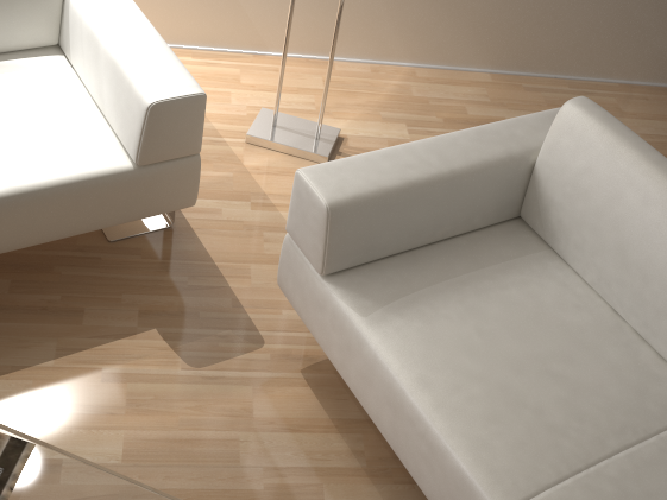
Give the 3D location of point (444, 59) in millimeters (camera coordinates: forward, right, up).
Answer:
(4054, 438, 746)

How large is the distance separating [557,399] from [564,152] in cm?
64

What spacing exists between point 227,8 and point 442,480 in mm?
2154

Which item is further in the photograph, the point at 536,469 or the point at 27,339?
the point at 27,339

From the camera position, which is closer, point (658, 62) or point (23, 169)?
point (23, 169)

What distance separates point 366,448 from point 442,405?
0.44 m

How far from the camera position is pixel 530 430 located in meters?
2.26

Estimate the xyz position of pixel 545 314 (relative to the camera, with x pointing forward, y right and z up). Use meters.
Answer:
(2.52, 0.50, -0.15)

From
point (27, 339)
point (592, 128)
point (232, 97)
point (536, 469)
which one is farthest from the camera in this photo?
point (232, 97)

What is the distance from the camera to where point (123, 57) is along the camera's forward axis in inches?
108

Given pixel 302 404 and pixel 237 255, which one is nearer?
pixel 302 404

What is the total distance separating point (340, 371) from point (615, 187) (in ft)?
2.59

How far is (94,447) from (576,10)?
2477 millimetres

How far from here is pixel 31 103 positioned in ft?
9.28

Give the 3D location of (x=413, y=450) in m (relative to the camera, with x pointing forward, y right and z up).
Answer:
(2.34, 0.17, -0.42)

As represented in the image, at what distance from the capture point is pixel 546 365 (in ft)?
7.87

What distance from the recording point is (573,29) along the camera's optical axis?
401 cm

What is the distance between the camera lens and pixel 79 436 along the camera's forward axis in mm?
2565

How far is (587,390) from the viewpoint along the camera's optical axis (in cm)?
236

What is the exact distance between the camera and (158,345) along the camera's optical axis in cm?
281

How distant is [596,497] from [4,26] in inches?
78.6

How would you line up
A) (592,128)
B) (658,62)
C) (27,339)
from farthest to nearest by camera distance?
(658,62) → (27,339) → (592,128)

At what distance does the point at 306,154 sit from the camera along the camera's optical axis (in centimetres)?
348
